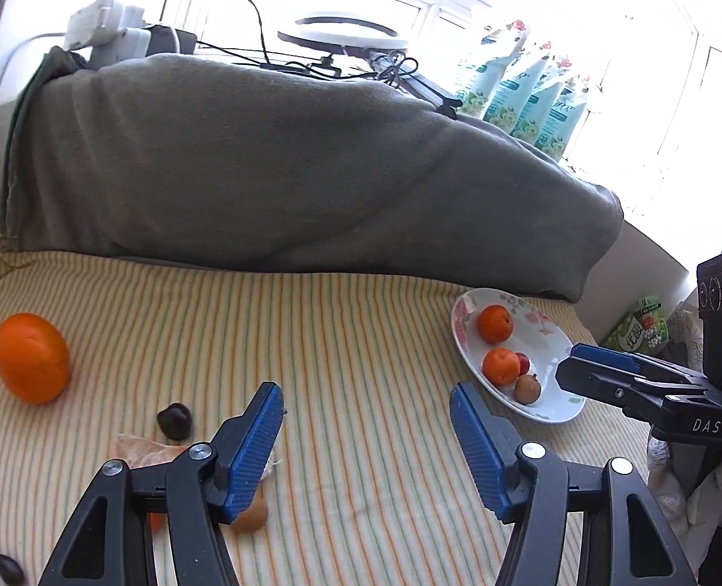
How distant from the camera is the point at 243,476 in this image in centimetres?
7.1

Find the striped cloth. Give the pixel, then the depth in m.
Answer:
[362, 332], 0.289 m

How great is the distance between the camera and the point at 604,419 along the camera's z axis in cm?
28.3

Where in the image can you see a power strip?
[110,23]

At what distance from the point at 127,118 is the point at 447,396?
0.356 m

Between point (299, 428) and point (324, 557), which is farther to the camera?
point (299, 428)

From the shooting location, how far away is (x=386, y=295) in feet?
1.090

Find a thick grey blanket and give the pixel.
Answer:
[294, 165]

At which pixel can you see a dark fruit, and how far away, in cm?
(175, 419), 16.6 cm

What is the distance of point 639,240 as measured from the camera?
43.4cm

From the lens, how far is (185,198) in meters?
0.235

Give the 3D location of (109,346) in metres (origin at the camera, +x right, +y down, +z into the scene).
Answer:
(-0.200, 0.040, 0.195)

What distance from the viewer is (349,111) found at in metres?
0.215

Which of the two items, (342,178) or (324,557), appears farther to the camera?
(342,178)

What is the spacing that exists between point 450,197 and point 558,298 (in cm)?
27.8

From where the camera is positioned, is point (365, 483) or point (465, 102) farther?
point (465, 102)

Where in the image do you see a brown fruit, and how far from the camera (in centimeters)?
[252, 519], 13.8 centimeters

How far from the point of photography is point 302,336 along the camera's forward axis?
267 millimetres

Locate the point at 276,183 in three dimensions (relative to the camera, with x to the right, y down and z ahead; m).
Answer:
(-0.068, -0.090, 0.246)

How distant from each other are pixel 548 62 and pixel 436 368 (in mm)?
514

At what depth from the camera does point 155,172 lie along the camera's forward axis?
21.0cm

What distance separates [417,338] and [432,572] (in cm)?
21.1
